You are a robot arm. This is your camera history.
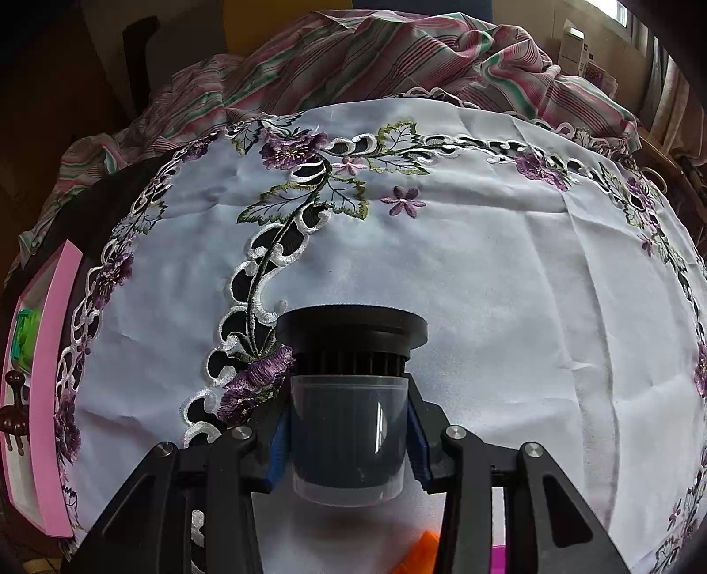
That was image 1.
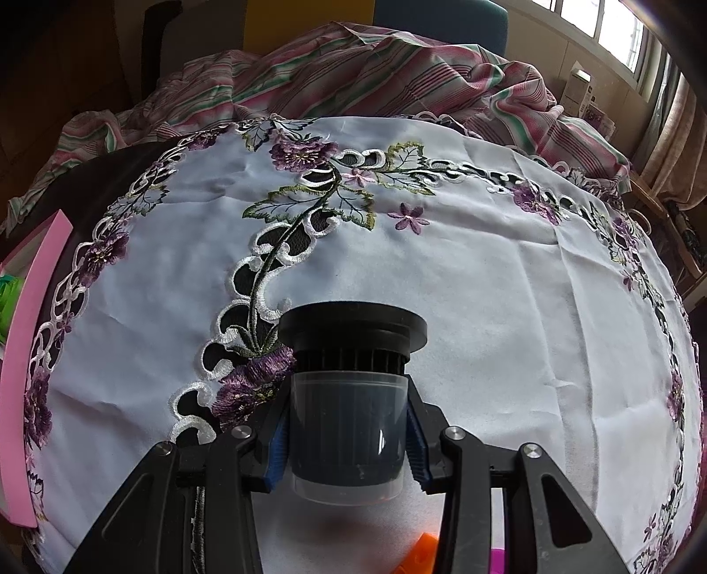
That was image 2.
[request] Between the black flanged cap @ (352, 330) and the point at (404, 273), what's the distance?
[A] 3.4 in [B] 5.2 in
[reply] [A] 3.4 in
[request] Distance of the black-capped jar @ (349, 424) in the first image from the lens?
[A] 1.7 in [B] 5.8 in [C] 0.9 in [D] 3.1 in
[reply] [D] 3.1 in
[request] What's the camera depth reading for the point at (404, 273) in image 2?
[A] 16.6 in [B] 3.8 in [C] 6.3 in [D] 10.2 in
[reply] [C] 6.3 in
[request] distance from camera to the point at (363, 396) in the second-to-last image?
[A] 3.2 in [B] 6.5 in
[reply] [A] 3.2 in
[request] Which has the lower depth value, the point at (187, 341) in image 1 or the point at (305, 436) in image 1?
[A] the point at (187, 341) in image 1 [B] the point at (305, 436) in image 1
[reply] [B] the point at (305, 436) in image 1
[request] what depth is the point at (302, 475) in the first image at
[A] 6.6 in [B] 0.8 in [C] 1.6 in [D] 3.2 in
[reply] [D] 3.2 in
